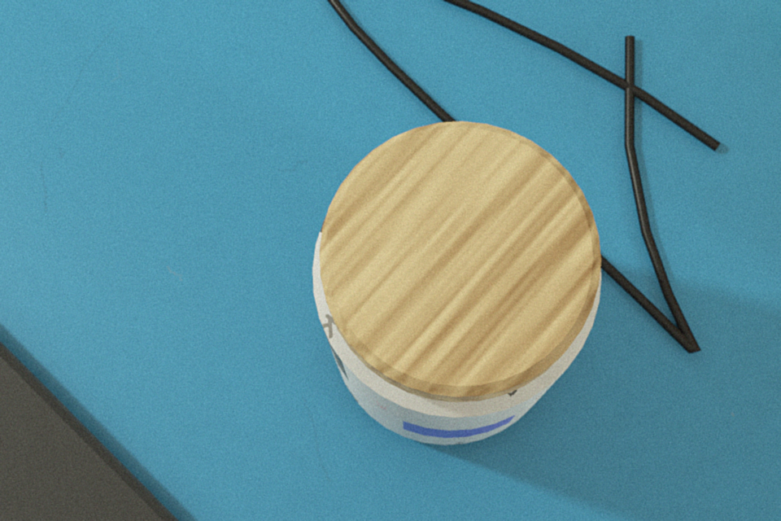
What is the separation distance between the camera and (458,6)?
0.411 m

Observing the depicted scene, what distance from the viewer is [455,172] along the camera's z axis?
0.944 feet

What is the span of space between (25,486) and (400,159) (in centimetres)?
15.8

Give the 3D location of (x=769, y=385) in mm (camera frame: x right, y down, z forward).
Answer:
(110, 36, 387)

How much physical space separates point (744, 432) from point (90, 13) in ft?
0.767

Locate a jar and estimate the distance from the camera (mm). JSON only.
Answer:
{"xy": [455, 279], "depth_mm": 283}

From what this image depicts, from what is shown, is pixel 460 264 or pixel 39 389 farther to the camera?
pixel 39 389

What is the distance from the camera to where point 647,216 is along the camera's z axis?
39.5cm

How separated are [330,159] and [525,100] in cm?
6.2

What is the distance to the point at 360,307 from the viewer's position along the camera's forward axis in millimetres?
282

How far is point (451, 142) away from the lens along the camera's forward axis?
0.948 feet

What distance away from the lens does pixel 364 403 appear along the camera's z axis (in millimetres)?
354

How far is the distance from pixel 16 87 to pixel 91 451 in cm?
11.6

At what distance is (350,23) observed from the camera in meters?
0.408

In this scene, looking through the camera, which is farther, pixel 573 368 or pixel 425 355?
pixel 573 368

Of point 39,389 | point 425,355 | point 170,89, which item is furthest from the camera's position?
point 170,89

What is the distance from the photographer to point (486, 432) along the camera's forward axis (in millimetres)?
355

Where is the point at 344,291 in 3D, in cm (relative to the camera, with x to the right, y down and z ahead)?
(-1.0, 0.7, 28.2)
